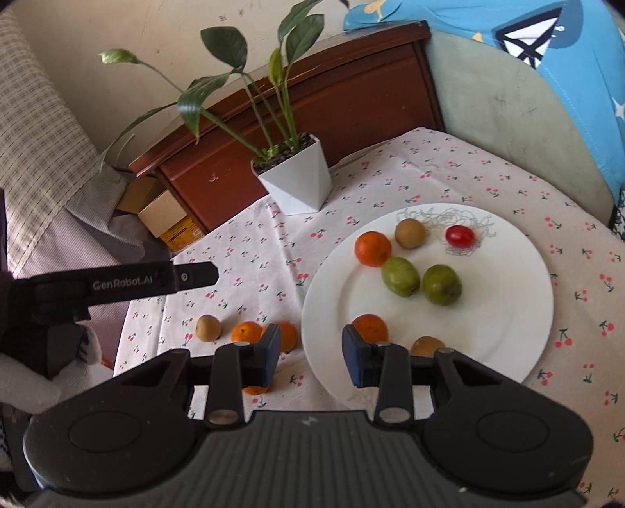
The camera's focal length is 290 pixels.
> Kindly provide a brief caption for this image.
Robotic gripper facing assorted fruit on a table
> Where along the depth axis is the orange at (369,327), counting from the camera, in cm?
19.3 centimeters.
> From the camera, how far is the cherry tomato at (460,236), in cm?
22.3 centimeters.
> I need to know which of the surface at (543,208) and the surface at (299,174) is farther from the camera.
The surface at (299,174).
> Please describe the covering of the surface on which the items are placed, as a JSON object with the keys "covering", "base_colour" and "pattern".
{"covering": "tablecloth", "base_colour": "white", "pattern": "small red cherries"}
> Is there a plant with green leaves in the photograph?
Yes, there is.
> Where along the depth axis is the white plate at (508,313), counting from the camera, in cm?
17.2 centimeters.
